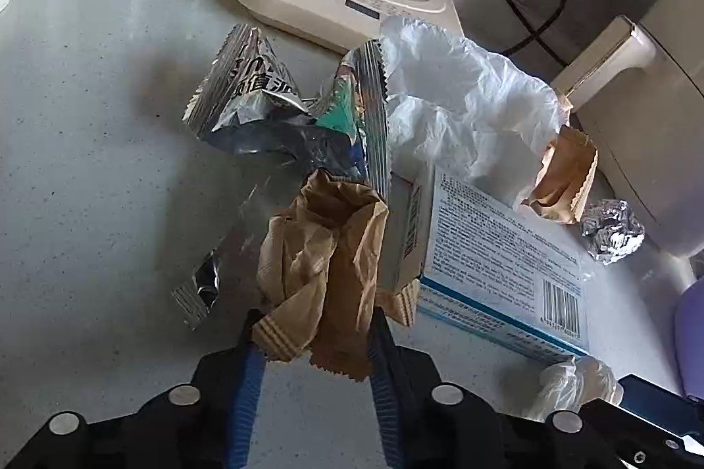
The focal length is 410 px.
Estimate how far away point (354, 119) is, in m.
0.13
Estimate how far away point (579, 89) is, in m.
0.28
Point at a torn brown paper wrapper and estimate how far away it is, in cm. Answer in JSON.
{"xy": [318, 262], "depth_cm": 10.3}
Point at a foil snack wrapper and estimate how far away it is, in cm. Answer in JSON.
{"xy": [610, 229], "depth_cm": 21.3}
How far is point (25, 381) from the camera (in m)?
0.09
